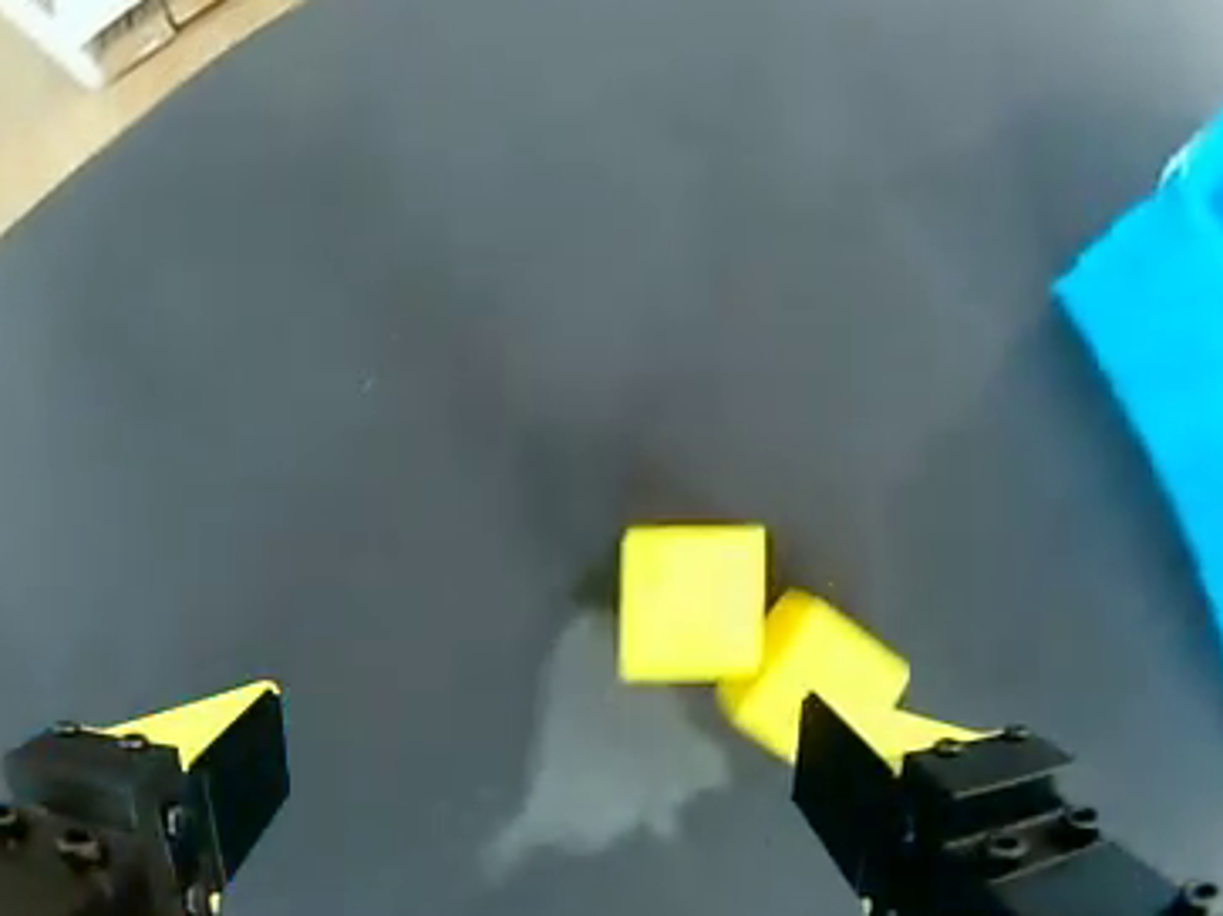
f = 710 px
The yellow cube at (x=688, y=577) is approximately 1.2 in in width.
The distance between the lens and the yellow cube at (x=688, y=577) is 5.7 in.
